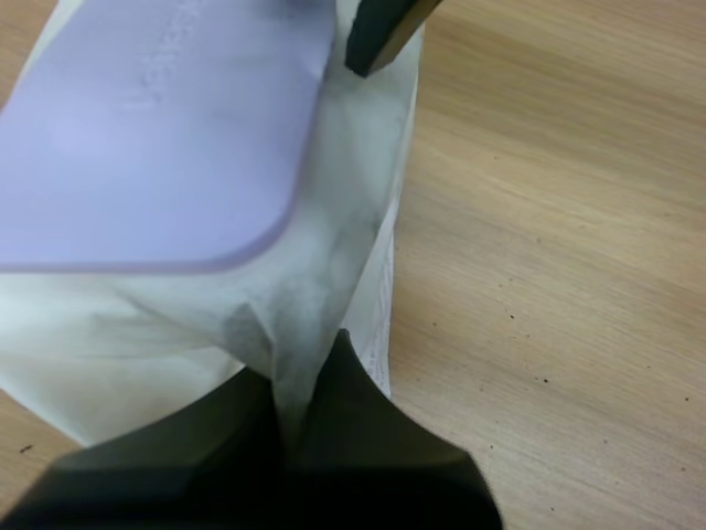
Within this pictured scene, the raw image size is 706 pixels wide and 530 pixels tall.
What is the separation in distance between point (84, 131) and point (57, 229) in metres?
0.022

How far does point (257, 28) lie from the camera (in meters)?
0.095

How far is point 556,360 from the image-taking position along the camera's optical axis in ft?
0.520

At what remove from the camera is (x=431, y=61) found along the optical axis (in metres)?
0.211

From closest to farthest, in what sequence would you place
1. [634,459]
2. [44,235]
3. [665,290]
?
[44,235] → [634,459] → [665,290]

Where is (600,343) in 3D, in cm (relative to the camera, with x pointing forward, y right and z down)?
(16.2, 9.1, 3.1)

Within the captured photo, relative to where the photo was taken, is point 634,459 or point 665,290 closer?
point 634,459

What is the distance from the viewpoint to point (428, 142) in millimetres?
192

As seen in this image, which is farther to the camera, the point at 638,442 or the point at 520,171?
the point at 520,171

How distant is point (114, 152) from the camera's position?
86 mm

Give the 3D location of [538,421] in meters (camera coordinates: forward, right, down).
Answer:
(0.150, 0.063, 0.056)

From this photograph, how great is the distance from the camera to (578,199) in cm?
18.6

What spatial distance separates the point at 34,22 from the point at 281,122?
0.646 feet

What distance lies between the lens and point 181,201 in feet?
0.266

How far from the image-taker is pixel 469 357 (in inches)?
6.17

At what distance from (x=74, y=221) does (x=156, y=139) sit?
0.073 ft

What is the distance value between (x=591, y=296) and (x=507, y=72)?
118 mm
